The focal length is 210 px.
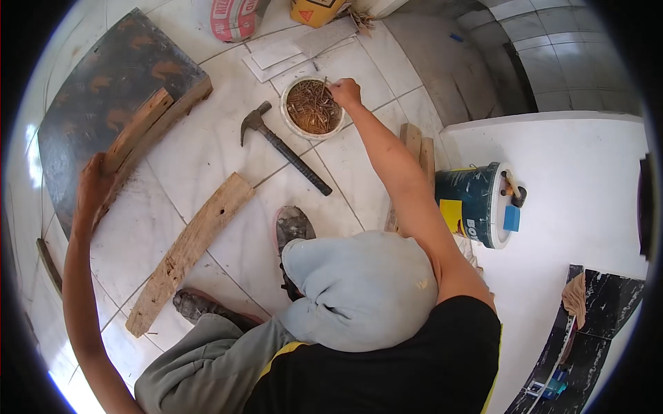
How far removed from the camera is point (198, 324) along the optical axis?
1.100ft

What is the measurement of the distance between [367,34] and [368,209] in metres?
0.663

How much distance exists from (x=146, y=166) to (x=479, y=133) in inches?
43.23

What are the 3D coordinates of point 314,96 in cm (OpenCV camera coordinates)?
(-4.3, -31.9, 55.3)

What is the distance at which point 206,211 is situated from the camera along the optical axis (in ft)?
1.419

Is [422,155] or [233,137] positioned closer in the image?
[233,137]

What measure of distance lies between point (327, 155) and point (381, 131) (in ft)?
0.776

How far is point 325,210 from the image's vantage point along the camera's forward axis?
0.613 m

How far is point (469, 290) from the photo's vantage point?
0.161 metres

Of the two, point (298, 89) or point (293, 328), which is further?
point (298, 89)

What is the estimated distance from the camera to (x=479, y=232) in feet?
1.853

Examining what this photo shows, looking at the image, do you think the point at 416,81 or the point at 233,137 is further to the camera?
the point at 416,81

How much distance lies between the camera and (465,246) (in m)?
0.997

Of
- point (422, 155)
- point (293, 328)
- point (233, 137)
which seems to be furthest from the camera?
point (422, 155)

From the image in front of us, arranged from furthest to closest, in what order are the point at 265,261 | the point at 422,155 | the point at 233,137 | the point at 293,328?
the point at 422,155 > the point at 265,261 > the point at 233,137 > the point at 293,328

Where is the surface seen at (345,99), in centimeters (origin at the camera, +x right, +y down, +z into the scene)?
(3.6, -25.4, 45.6)

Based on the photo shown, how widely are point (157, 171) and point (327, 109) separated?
50.0 cm

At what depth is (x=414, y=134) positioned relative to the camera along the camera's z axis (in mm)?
693

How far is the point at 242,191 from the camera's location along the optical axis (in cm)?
45.9

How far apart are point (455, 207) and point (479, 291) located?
0.558m

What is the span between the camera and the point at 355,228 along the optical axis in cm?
66.3

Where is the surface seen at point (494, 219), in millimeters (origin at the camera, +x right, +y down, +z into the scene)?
(493, 34, 500)

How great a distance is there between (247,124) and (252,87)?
0.120 meters
